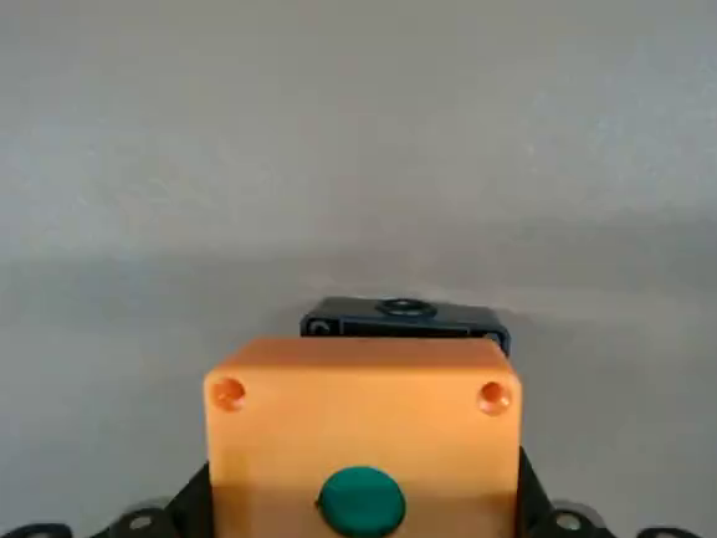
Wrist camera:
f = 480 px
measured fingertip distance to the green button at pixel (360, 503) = 39 mm
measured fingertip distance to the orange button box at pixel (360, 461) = 42 mm
